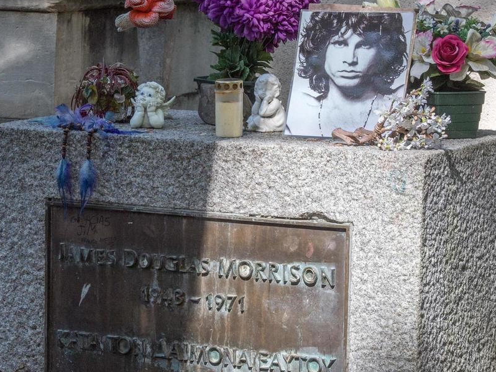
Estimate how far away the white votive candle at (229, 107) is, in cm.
386.7
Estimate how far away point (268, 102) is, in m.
3.998
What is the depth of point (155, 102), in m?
4.051
